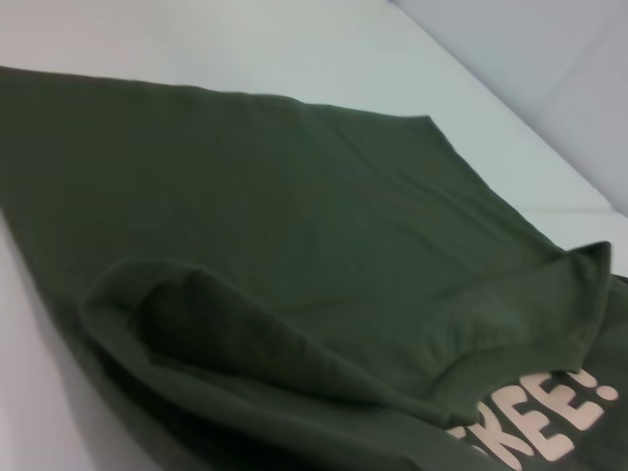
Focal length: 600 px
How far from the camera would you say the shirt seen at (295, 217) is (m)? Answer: 0.432 meters.
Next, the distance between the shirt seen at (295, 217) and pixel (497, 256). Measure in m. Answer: 0.198 meters.
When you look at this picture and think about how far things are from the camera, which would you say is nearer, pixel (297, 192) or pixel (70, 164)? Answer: Pixel (70, 164).
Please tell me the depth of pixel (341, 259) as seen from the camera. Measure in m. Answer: 0.419 meters.
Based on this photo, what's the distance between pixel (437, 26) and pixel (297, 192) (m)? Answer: 0.737 meters.
